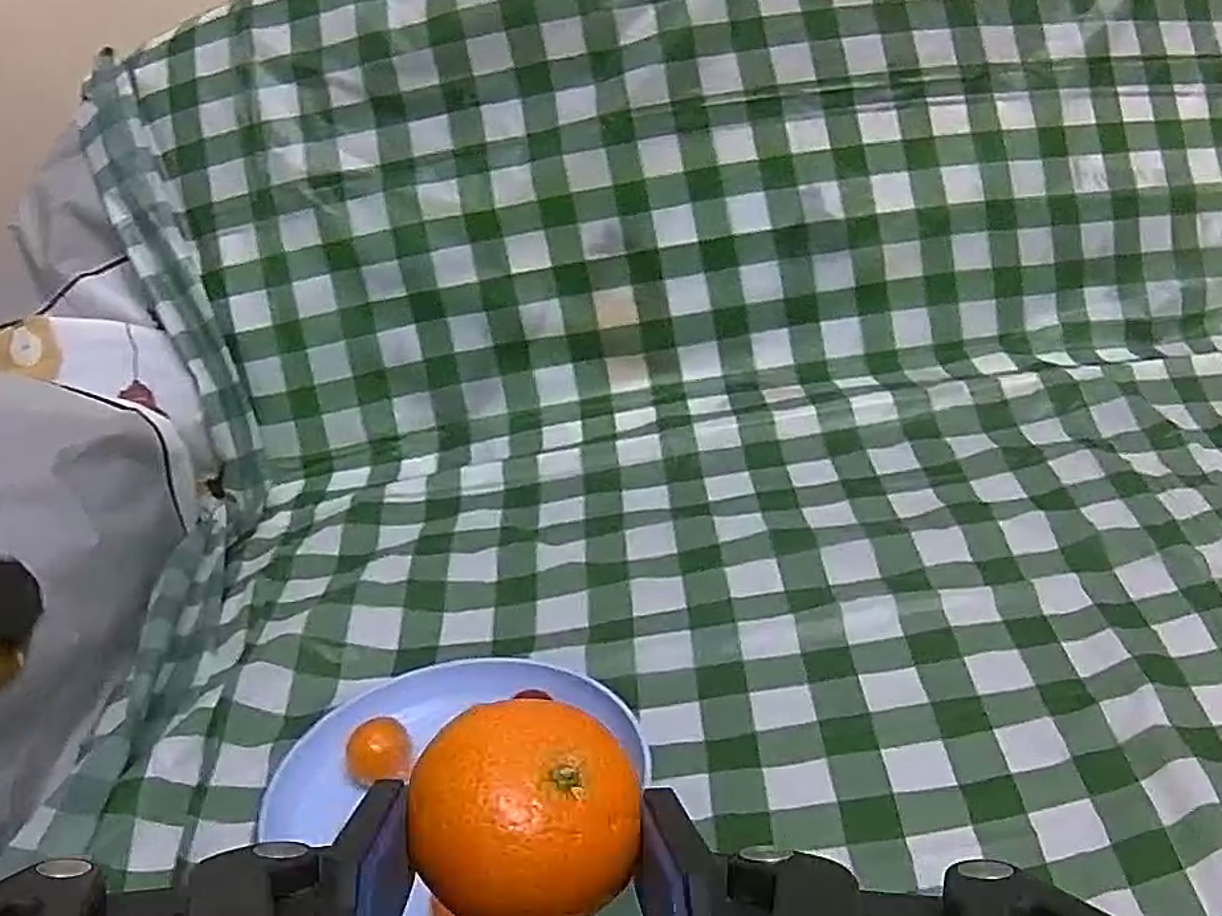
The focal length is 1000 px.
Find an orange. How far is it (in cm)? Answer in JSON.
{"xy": [522, 797], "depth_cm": 12.4}
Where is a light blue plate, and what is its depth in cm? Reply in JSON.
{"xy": [309, 797], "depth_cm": 50.5}
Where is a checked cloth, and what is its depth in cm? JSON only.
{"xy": [965, 336], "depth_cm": 75.9}
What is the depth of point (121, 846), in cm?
49.0
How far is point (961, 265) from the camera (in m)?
0.733
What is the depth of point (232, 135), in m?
0.751
